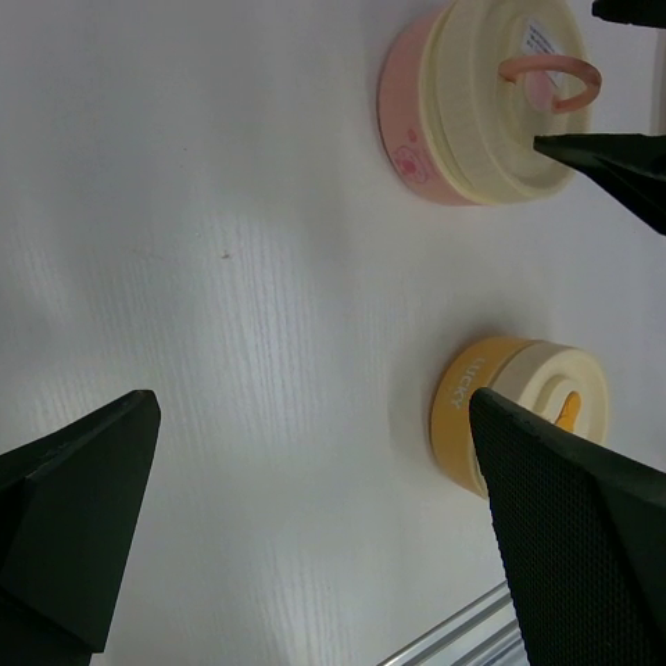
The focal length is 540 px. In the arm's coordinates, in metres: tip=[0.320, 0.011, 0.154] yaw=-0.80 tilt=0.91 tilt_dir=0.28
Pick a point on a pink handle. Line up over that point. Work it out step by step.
Pink handle: at (570, 65)
Where the gripper would land: (166, 348)
Gap right in the image ≈ 0.183 m
Gap up in the image ≈ 0.140 m
Image right, in the arm's axes = (cos(yaw), sin(yaw)) = (cos(-0.80), sin(-0.80)) = (0.697, -0.717)
Image up, in the arm's axes = (-sin(yaw), cos(yaw)) = (0.717, 0.697)
Move = gap right × image right + gap up × image up = 0.183 × (0.697, -0.717) + 0.140 × (0.717, 0.697) = (0.228, -0.034) m
New position = tip + move = (0.320, 0.011) + (0.228, -0.034) = (0.548, -0.023) m
Distance to move = √(0.228² + (-0.034)²) = 0.231 m
Lined up to begin with (within 0.02 m)? 0.231 ≥ 0.02, so no
